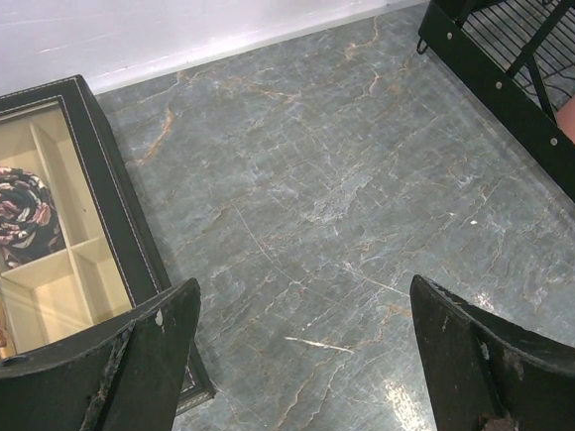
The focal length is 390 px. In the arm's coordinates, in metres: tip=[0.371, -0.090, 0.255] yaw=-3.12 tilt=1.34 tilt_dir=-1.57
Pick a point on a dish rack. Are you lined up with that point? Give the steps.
Dish rack: at (524, 54)
Going straight down, the gripper lands at: (293, 372)
Offset right in the picture ≈ 0.252 m
Offset up in the picture ≈ 0.321 m
Picture right, in the arm's axes = (cos(yaw), sin(yaw)) = (cos(-3.12), sin(-3.12)) = (-1.000, -0.022)
Picture up, in the arm's axes = (-sin(yaw), cos(yaw)) = (0.022, -1.000)
Move = offset right · picture right + offset up · picture up = 0.252 · (-1.000, -0.022) + 0.321 · (0.022, -1.000) = (-0.245, -0.327) m
Target = tip + move = (0.371, -0.090) + (-0.245, -0.327) = (0.126, -0.417) m
Length of the move = √((-0.245)² + (-0.327)²) = 0.409 m
Lined up (within 0.02 m)? 0.409 ≥ 0.02, so no
